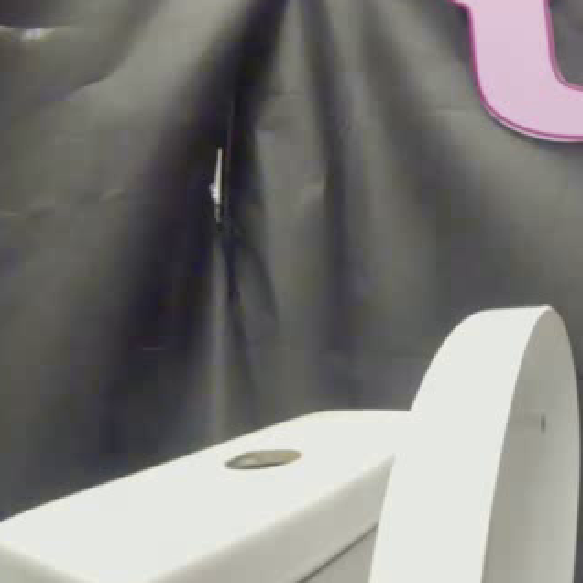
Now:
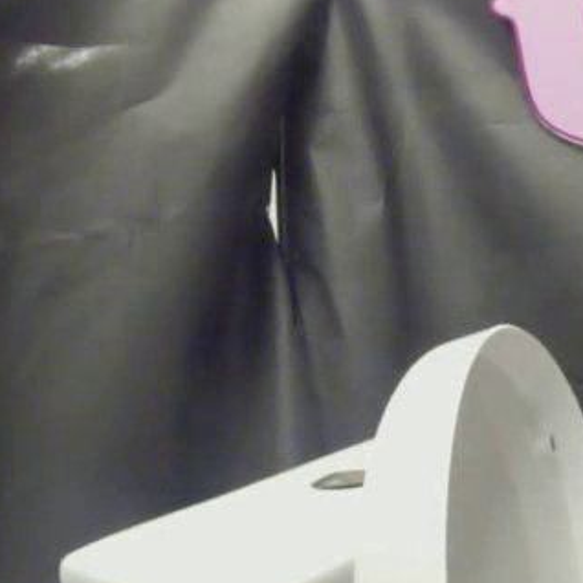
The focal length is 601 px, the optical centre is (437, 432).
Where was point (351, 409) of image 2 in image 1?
[282, 388]
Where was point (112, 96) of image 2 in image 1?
[64, 76]
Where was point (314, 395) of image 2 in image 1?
[246, 372]
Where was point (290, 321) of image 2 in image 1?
[226, 299]
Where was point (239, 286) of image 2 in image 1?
[177, 264]
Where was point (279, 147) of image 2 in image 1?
[226, 128]
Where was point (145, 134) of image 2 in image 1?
[93, 114]
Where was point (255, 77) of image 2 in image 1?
[207, 59]
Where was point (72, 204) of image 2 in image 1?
[17, 182]
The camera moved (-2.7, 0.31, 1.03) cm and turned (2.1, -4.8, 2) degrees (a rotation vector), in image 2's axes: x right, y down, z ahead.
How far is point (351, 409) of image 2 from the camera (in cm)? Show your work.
Match in image 1: (282, 388)
Lens distortion: too large to triangulate
Depth: about 68.3 cm
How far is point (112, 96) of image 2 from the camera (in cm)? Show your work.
Match in image 1: (64, 76)
Lens distortion: too large to triangulate
Depth: about 43.9 cm
